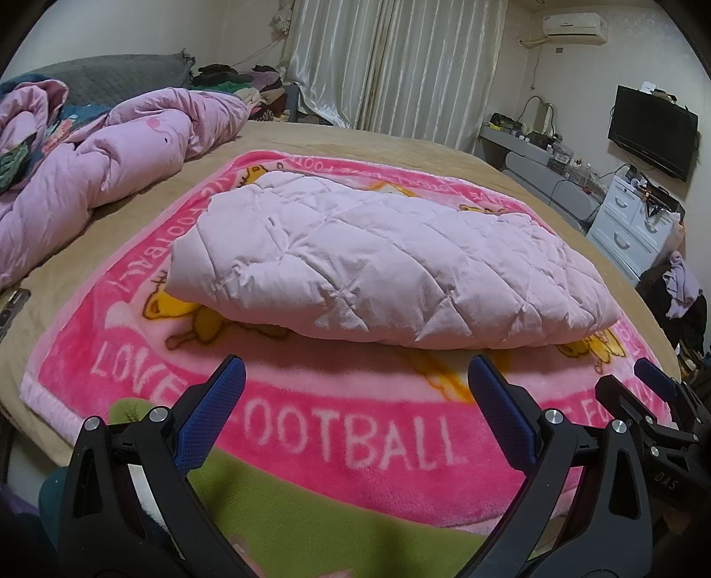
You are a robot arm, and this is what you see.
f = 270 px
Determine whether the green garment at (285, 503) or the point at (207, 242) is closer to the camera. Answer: the green garment at (285, 503)
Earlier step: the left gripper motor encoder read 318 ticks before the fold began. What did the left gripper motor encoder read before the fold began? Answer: It read 318 ticks.
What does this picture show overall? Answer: A robot gripper's view of a bedroom, with a pale pink quilted item lying on a bright pink blanket spread over a bed.
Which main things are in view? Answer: Bed, blanket, quilted bedding, curtains, television, air conditioner, drawers, gripper jaws
